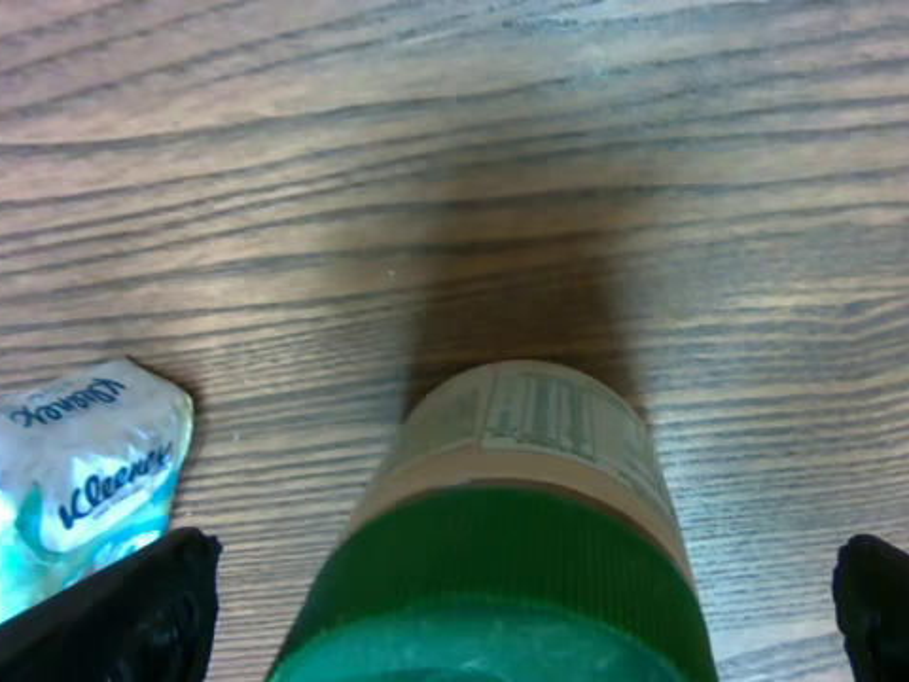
Q: What lateral offset separates the green-lidded jar at [502, 576] from the gripper's fingertips? Use centimeters. Digits only. Use signs: + is right.
A: -0.4
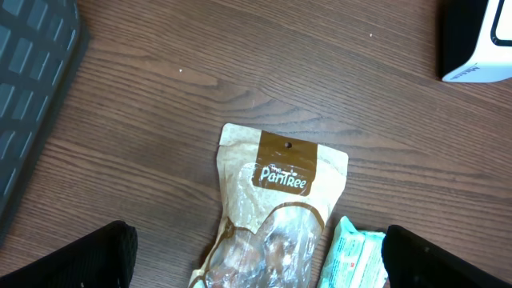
Q: What lateral offset separates the white barcode scanner at [477, 24] from the gripper's fingertips? Use centimeters. Digits only. Positive means right.
A: +23.7
